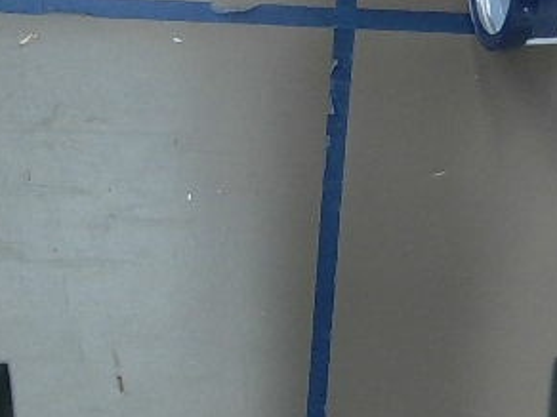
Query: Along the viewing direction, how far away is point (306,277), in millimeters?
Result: Somewhere near 452 millimeters.
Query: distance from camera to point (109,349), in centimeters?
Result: About 45.9 centimeters.
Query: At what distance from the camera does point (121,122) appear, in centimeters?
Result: Somewhere near 43.0 centimeters.
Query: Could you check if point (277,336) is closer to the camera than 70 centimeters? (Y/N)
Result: Y.
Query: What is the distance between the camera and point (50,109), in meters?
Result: 0.427 meters from the camera.
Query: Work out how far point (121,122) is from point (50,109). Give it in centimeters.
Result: Best guess: 3.5 centimeters.
